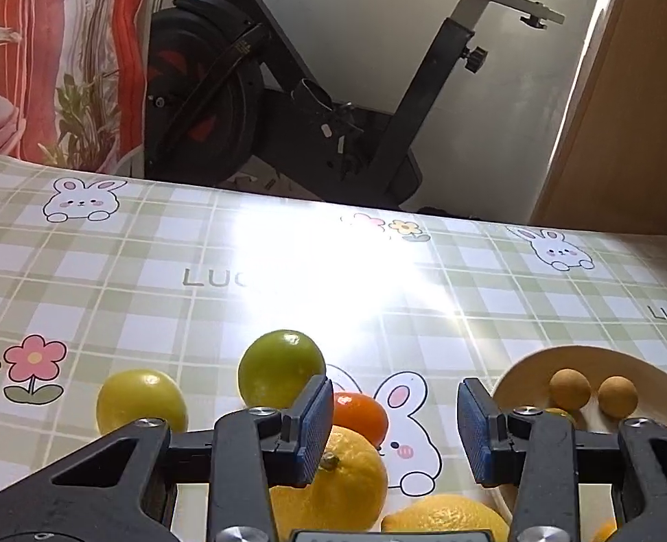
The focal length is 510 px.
Distance from the spot at pixel (114, 414) to the spot at pixel (145, 65) in m?
approximately 1.040 m

Determine whether the spot at pixel (114, 414) is positioned farther from the camera than the spot at pixel (145, 65). Write 1 for yes and 0 for no.
0

How much distance separates the camera from the spot at pixel (149, 194) in m?
approximately 0.447 m

Relative to the camera, is the spot at pixel (18, 58) nearer than the spot at pixel (154, 79)? Write 1 for yes and 0 for no.
1

Estimate how far from the lens the spot at pixel (613, 448) is. In m, please.
approximately 0.087 m

What's the camera's distance to the spot at pixel (537, 97) in m?
approximately 1.212 m

